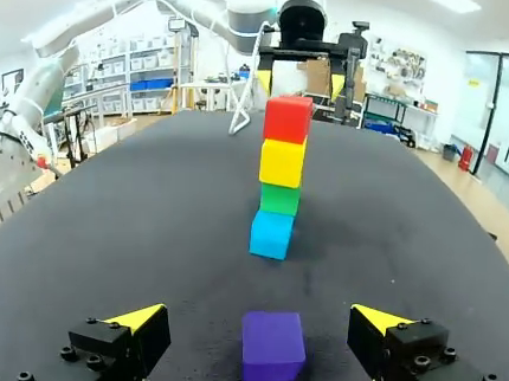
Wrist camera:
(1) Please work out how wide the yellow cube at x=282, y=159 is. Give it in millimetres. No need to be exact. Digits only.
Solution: 31
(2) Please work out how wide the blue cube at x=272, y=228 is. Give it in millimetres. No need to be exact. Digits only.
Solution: 31
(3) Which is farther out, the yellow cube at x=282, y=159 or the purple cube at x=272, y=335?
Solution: yellow cube
